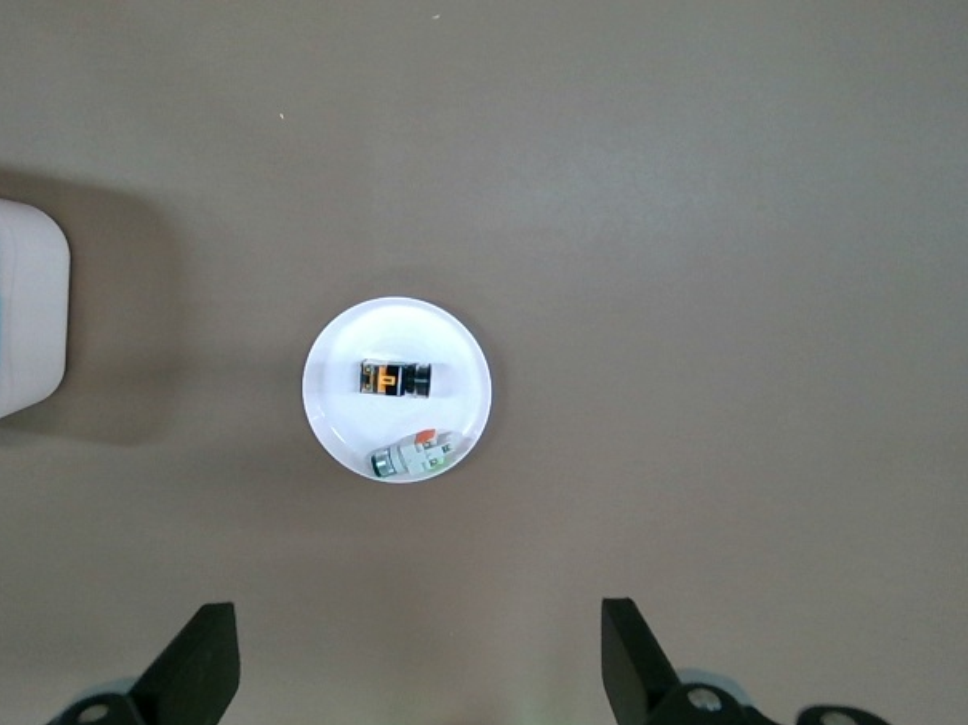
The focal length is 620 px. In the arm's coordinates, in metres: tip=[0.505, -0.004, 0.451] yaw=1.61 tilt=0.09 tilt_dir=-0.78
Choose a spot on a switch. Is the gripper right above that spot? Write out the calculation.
Switch: at (396, 378)
Spot straight below the gripper: (474, 366)
Error right in the image ≈ -0.073 m
Error up in the image ≈ -0.008 m
Image right, in the arm's axes = (cos(yaw), sin(yaw)) = (cos(1.61), sin(1.61)) = (-0.039, 0.999)
Image up, in the arm's axes = (-sin(yaw), cos(yaw)) = (-0.999, -0.039)
Move = error right * image right + error up * image up = -0.073 * (-0.039, 0.999) + (-0.008) * (-0.999, -0.039) = (0.011, -0.073) m
Target = tip + move = (0.505, -0.004) + (0.011, -0.073) = (0.516, -0.077) m
Length of the move = sqrt(0.011^2 + (-0.073)^2) = 0.074 m
Lined up (within 0.02 m)? 0.074 >= 0.02, so no
